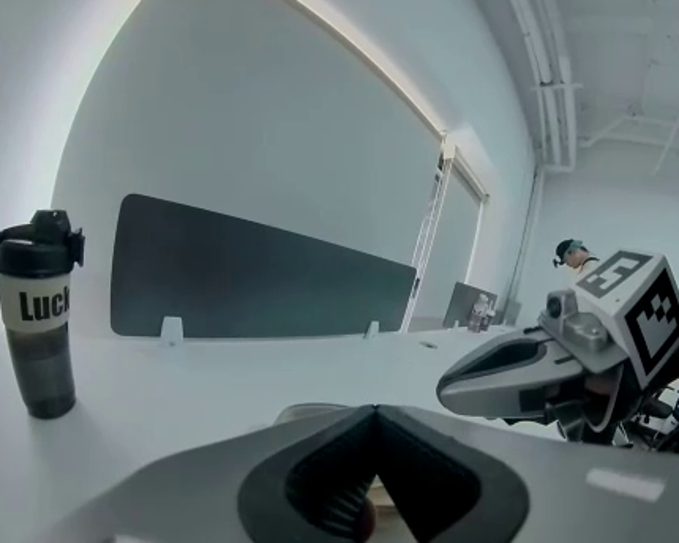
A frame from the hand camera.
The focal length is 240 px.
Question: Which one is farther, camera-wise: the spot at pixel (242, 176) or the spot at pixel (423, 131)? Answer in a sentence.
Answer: The spot at pixel (423, 131) sits farther back.

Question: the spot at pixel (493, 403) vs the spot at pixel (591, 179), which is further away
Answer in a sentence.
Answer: The spot at pixel (591, 179) is farther.

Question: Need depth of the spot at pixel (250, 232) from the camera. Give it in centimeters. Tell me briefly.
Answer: Approximately 45 centimeters.

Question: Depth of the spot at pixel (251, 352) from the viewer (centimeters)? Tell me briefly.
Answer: Around 45 centimeters.

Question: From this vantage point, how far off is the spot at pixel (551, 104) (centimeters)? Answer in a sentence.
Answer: The camera is 146 centimeters from the spot at pixel (551, 104).

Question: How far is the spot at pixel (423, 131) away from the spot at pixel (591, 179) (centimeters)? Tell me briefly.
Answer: Approximately 288 centimeters.

